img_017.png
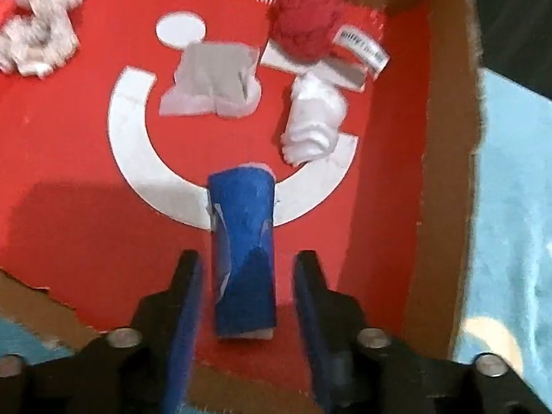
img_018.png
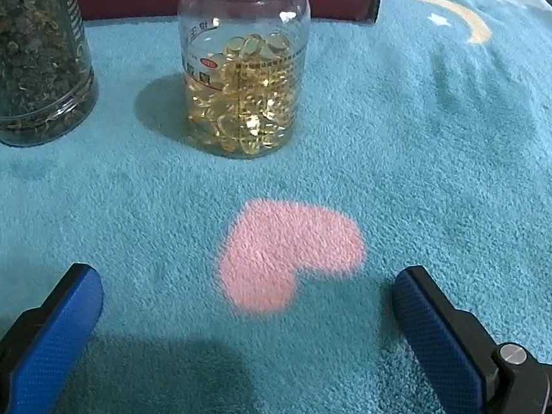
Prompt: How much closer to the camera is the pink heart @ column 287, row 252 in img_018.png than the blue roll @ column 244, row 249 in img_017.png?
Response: 41 mm

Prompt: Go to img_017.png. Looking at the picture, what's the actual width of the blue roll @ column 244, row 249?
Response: about 25 mm

